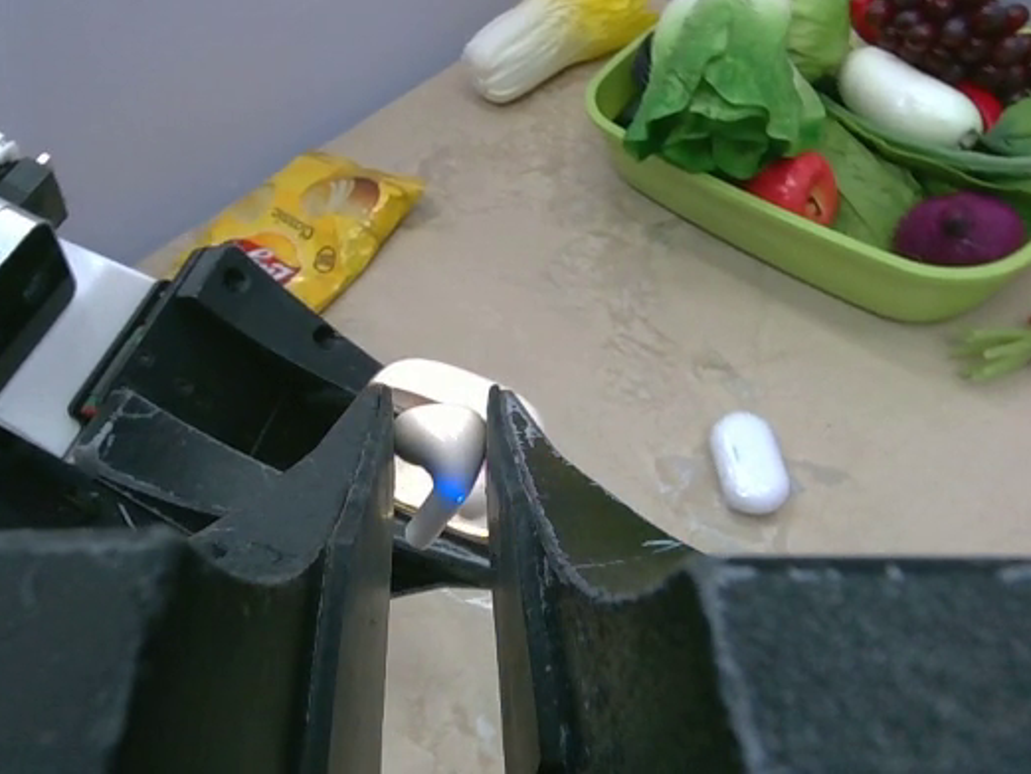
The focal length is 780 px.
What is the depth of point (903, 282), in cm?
49.0
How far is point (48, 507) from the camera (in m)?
0.317
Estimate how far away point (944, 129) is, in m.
0.552
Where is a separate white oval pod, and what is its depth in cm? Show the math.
Position in the image: (747, 456)
Edges: (736, 411), (762, 513)
Apparent span = √((762 - 736)² + (513 - 411)²) = 105 px
Actual span ≈ 6.5 cm
Distance = focal length · actual span / apparent span = 780 · 6.5 / 105 = 48.3 cm
